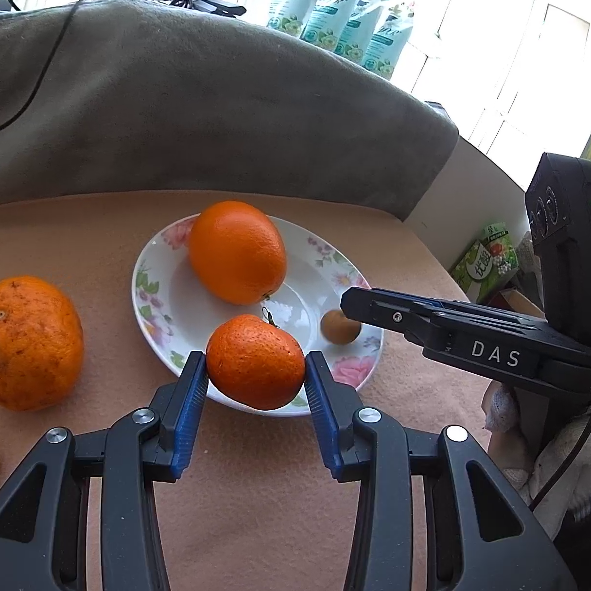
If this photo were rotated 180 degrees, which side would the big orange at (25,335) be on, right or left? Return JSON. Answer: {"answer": "right"}
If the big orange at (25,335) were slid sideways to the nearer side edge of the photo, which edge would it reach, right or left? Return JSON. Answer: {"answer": "left"}
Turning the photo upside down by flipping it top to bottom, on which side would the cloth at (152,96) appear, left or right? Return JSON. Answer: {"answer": "left"}
